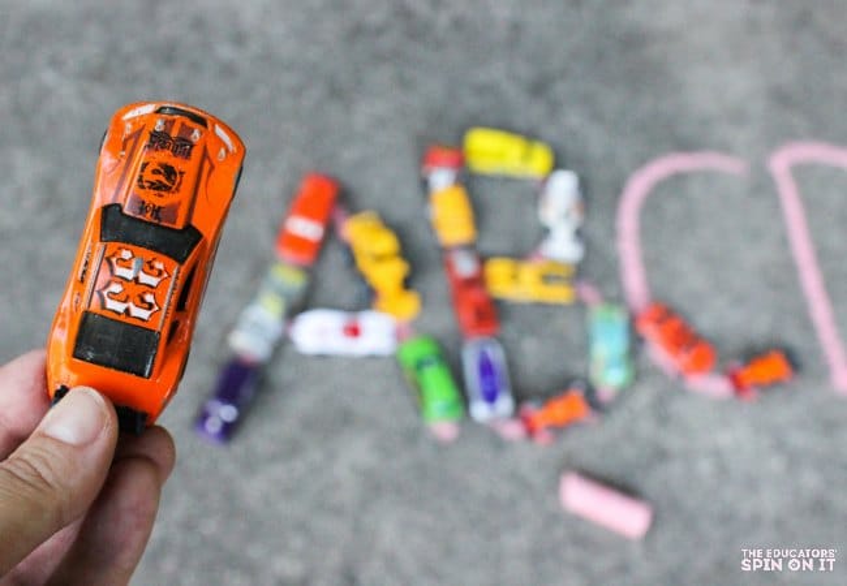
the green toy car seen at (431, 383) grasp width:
2.5 centimetres
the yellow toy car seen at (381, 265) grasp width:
2.8 centimetres
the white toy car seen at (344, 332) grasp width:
2.7 centimetres
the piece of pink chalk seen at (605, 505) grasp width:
2.3 centimetres
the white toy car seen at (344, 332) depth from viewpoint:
80.9 centimetres
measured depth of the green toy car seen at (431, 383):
80.0 centimetres
